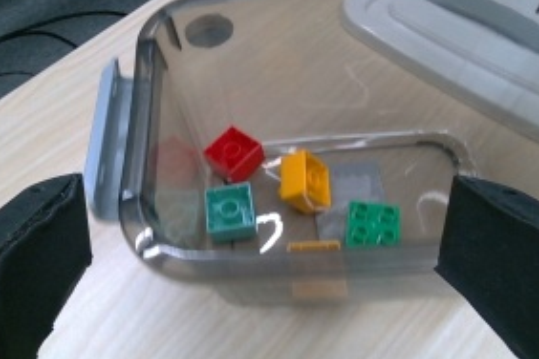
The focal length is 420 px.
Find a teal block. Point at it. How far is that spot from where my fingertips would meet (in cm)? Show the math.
Where the fingertips would meet: at (262, 201), depth ~ 11.4 cm
Teal block: at (228, 199), depth ~ 28.2 cm
Forward = object depth - fingertip depth = 28.2 - 11.4 = 16.8 cm
Right of the fingertips ~ -0.9 cm
Down from the fingertips ~ 1.0 cm
Total distance = sqrt(forward**2 + right**2 + down**2) = sqrt(16.8**2 + (-0.9)**2 + 1.0**2) = 16.9 cm
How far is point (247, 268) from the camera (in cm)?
15.0
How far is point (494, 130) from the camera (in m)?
0.316
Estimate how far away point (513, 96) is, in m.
0.294
